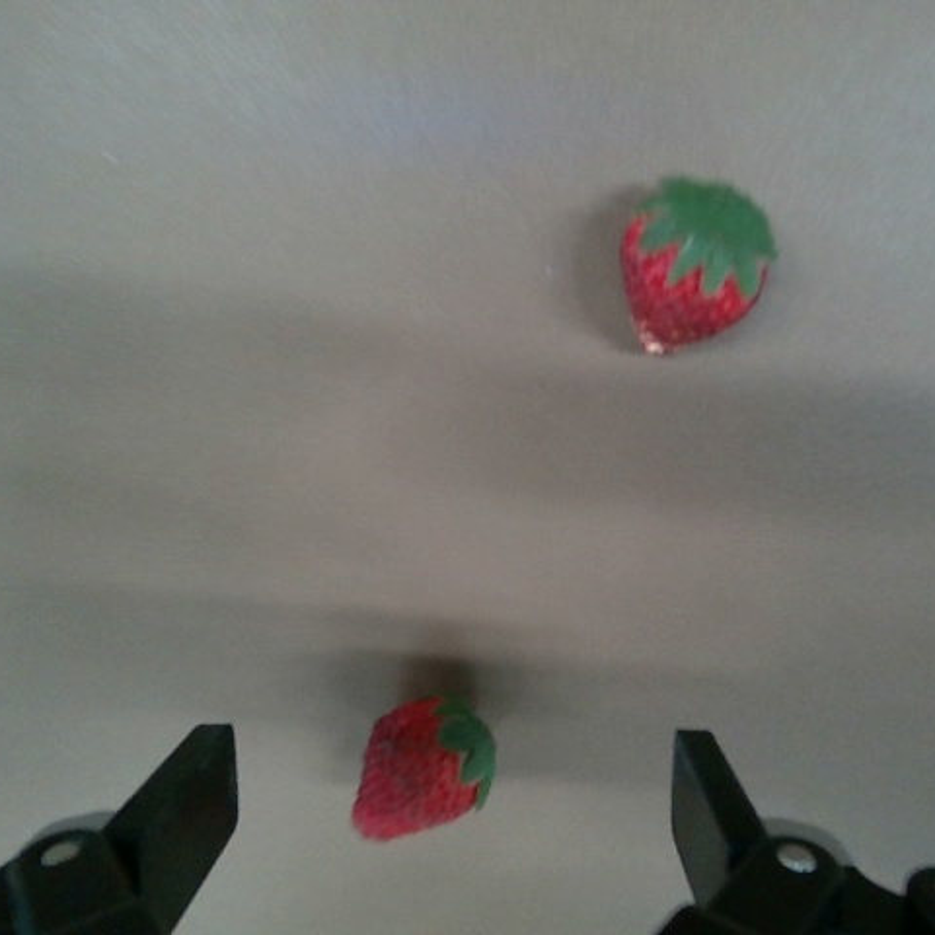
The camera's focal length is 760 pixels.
The camera is separated from the strawberry by 186 millimeters.
The real width of the strawberry is roughly 35 millimeters.
